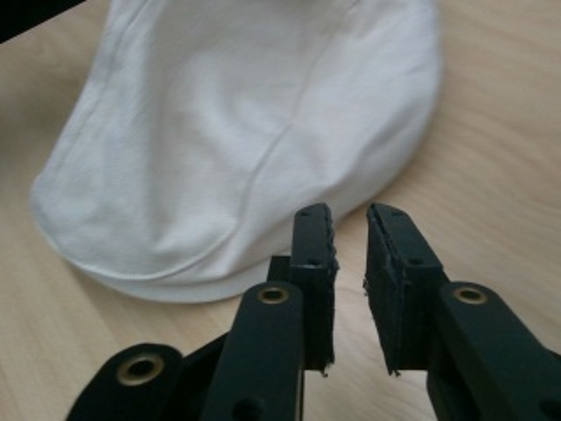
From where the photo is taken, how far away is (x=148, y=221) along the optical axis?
16.4cm

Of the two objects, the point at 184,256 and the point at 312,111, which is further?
the point at 312,111

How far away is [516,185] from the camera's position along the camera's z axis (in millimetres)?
171

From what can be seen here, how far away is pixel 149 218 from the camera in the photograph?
165 millimetres

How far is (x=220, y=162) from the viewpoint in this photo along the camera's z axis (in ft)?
0.56

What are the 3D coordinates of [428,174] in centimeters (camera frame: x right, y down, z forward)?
(7.5, -1.8, 18.6)

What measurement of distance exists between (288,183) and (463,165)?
0.09 metres

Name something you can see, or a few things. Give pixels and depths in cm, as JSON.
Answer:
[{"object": "cap", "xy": [234, 132], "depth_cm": 17.7}]

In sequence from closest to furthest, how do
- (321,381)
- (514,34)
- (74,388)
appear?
(321,381), (74,388), (514,34)

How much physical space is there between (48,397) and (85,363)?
17mm

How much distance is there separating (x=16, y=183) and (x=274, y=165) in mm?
186

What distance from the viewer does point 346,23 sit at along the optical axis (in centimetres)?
21.3

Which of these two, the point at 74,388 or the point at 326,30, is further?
the point at 326,30

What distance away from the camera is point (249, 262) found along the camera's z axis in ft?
0.54

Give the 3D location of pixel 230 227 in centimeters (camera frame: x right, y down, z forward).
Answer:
(-2.0, 0.7, 16.1)

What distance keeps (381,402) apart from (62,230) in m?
0.15

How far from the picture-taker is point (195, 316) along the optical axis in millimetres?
170

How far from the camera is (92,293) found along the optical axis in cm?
19.0
